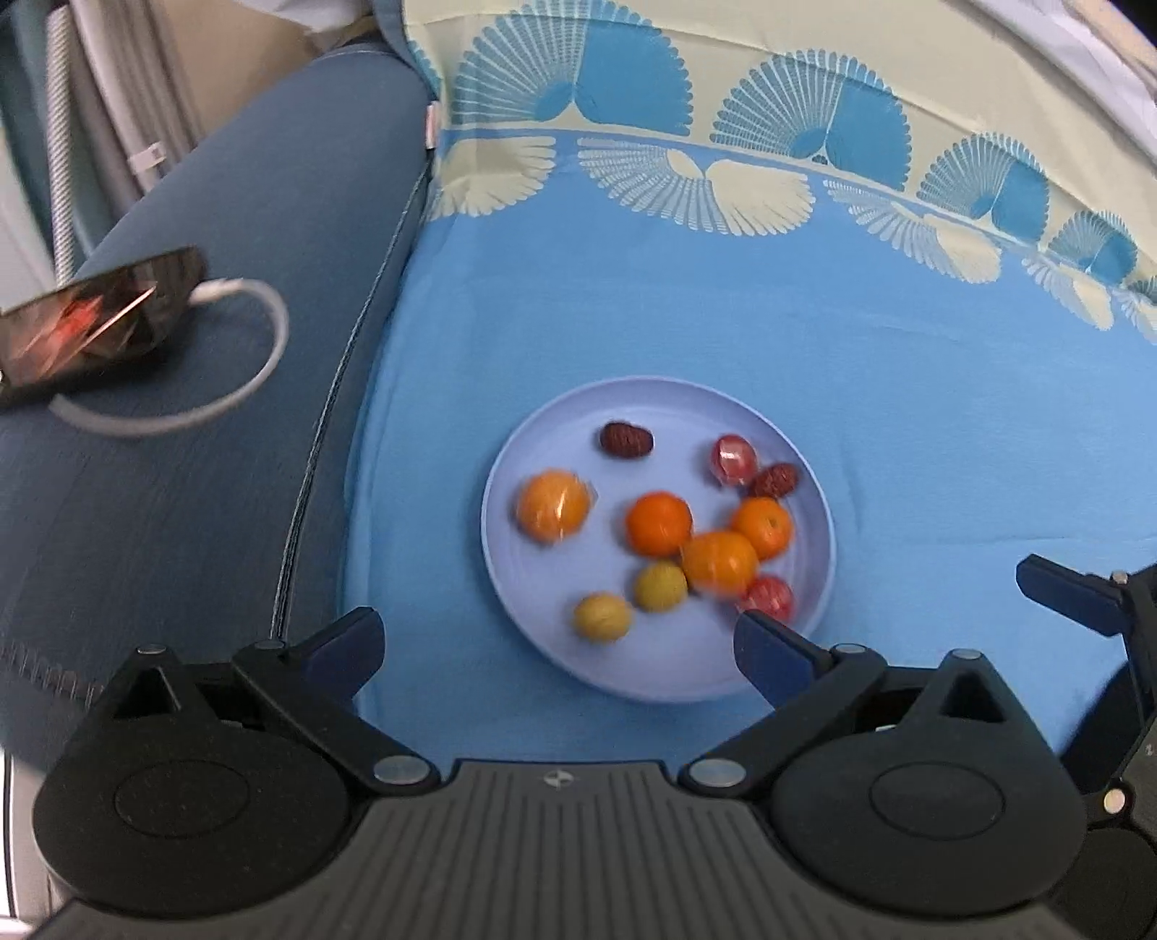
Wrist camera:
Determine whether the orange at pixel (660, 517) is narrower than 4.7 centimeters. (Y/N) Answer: Y
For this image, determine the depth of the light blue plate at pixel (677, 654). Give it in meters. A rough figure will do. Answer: 0.27
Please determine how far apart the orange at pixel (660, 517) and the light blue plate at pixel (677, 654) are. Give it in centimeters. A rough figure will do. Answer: 7
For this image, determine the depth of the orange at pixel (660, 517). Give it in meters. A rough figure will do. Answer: 0.28
